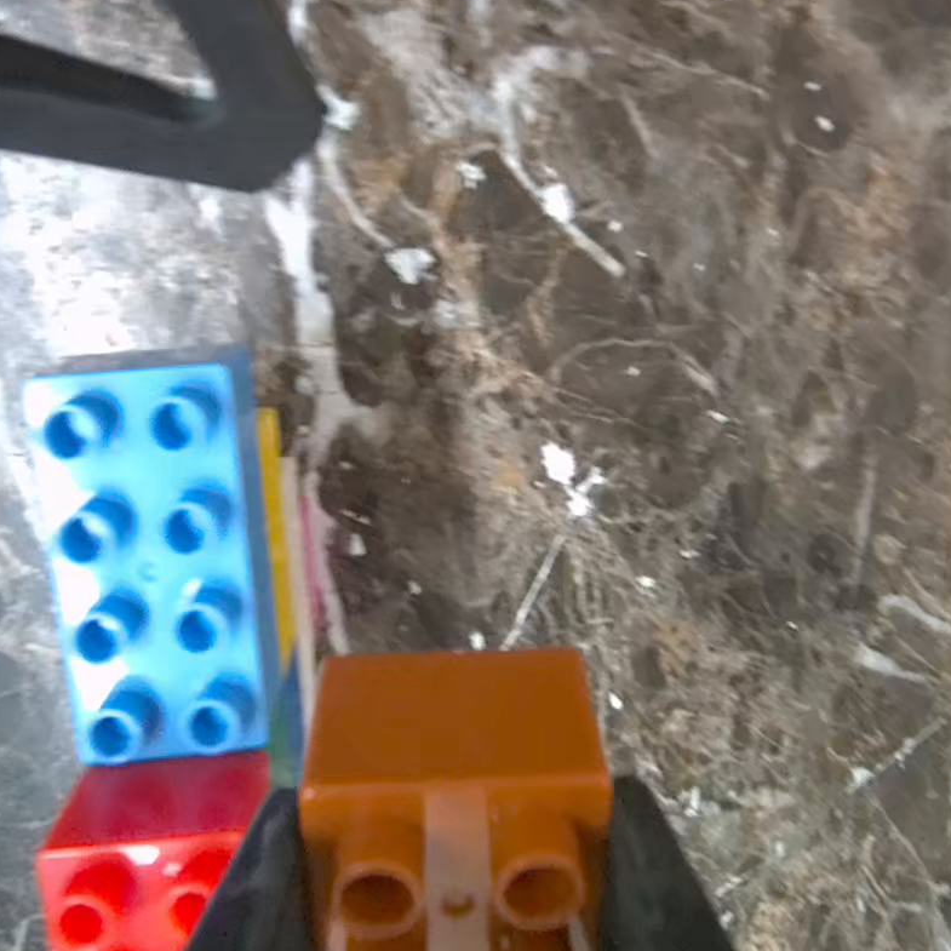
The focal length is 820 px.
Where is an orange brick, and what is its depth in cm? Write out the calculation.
Pixel: (454, 801)
Edge pixels: (309, 850), (603, 841)
Size in the image = sqrt((603 - 309)^2 + (850 - 841)^2) = 294 px
Physical size: about 3.0 cm
Depth = focal length * physical size / size in the image = 820 * 3.0 / 294 = 8.4 cm
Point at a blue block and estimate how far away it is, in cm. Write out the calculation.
Pixel: (148, 477)
Edge pixels: (134, 355), (174, 758)
Size in the image = sqrt((174 - 134)^2 + (758 - 355)^2) = 405 px
Physical size: about 6.4 cm
Depth = focal length * physical size / size in the image = 820 * 6.4 / 405 = 13.0 cm
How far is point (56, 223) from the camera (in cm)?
19.7
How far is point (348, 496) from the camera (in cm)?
21.4
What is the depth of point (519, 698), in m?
0.092
